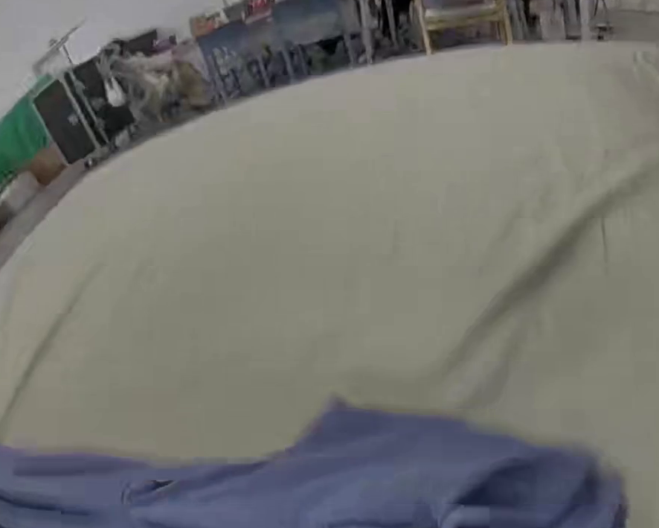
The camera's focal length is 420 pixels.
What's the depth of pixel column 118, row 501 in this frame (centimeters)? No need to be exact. 27 centimeters
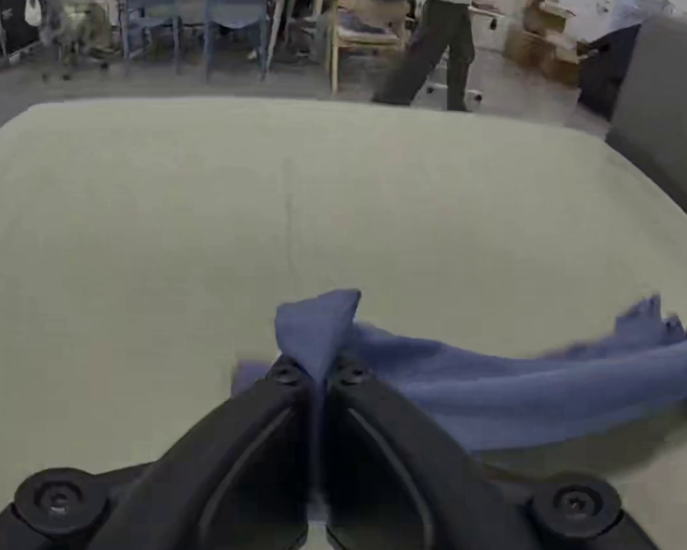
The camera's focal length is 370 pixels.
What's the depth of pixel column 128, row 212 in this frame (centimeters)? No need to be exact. 54 centimeters
